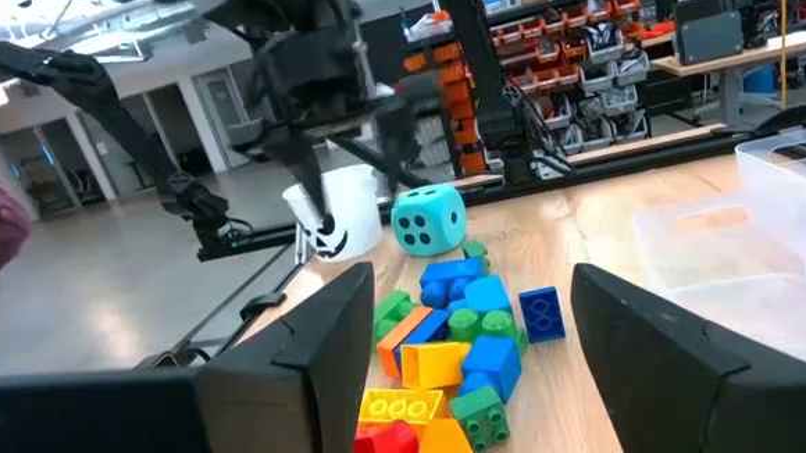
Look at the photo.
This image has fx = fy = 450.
The side offset from the fingertips to the orange block at (406, 327) works out to 3.9 cm left.
The up/down offset of the orange block at (406, 327) from the tool axis, in the end effector's frame, is 18.9 cm down.
Going by the hand-eye camera, the hand must shift toward the green block at (477, 409) down.
Only counting the approach direction, the orange block at (406, 327) is forward of the fingertip plane by 24.4 cm.
In the gripper's forward direction, the gap from the tips to the green block at (477, 409) measures 13.5 cm.
